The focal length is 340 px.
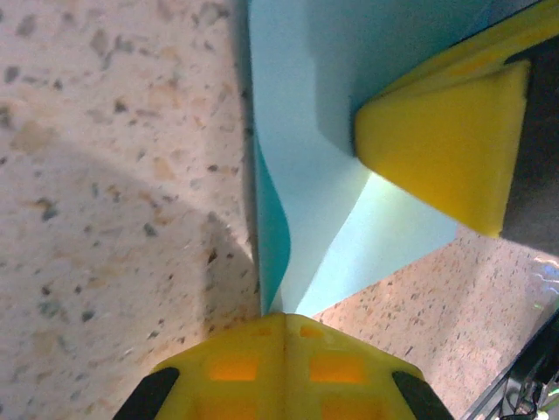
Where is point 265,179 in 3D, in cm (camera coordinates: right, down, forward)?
(-0.3, -0.7, 7.7)

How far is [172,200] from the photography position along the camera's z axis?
66 mm

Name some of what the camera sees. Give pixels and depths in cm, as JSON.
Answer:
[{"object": "sheet", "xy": [306, 87], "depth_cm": 7.8}]

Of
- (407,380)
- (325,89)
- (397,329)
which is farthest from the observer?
(397,329)

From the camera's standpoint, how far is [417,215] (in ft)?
0.399

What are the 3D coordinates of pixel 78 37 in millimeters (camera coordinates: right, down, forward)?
(-30, -26, 51)

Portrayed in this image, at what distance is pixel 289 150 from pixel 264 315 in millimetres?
42

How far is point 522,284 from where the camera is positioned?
0.224 metres

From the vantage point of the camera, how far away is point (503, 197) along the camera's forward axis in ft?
0.219

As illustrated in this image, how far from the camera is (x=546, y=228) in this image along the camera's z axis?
67 mm

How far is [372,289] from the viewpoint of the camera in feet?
0.384

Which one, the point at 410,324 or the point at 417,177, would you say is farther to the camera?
the point at 410,324

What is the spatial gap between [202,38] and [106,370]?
0.067 m

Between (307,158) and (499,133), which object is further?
(307,158)

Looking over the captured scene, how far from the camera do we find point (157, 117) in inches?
2.39

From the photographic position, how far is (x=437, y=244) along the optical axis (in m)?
0.137

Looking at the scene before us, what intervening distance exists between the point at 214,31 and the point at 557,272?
12.90 inches

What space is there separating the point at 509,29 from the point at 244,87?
0.067 meters
